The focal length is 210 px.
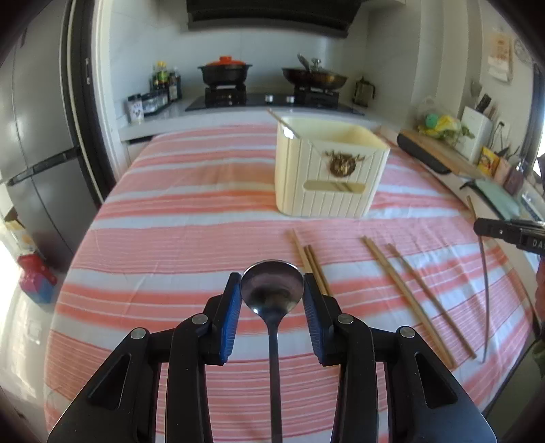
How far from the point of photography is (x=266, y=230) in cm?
29.7

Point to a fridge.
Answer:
(34, 153)

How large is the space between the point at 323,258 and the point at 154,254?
22.4 cm

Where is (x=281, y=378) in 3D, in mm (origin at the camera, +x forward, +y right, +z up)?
(155, 10, -139)

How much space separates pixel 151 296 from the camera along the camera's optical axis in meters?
0.206

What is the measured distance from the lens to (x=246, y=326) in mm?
194

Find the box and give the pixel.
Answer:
(327,177)

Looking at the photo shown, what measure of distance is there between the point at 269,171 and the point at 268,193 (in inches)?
3.11

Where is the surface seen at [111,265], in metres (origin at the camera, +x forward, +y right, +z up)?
(0.229, -0.222, -0.055)

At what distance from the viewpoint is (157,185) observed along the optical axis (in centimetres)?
36.9

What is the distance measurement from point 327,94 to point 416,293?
0.925m

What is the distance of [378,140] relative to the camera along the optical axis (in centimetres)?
28.3

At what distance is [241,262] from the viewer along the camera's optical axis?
0.833ft

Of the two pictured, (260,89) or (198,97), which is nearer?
(198,97)

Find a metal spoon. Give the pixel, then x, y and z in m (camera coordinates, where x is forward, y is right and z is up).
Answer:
[273,290], at (0.117, 0.001, -0.037)

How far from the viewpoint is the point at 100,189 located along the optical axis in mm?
622

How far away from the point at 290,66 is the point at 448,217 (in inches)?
44.83

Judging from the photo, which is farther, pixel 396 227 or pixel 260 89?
pixel 260 89

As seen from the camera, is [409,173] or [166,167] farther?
[409,173]

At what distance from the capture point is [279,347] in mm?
180
